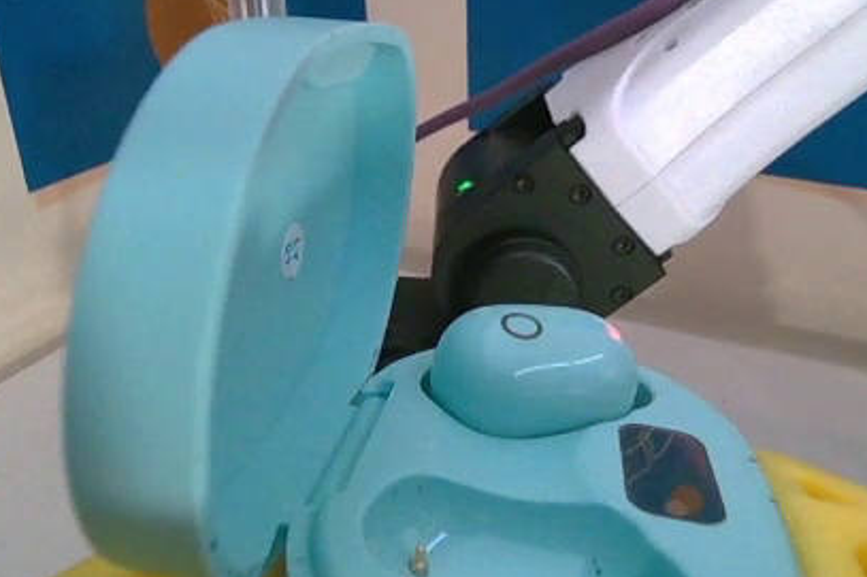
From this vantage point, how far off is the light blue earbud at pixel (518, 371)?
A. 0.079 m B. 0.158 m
A
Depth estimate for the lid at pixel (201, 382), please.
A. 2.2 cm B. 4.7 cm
B
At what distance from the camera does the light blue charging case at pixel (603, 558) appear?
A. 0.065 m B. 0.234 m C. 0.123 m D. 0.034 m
A
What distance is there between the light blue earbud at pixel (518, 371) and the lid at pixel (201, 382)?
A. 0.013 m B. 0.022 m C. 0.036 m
C
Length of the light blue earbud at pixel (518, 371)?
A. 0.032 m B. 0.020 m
B
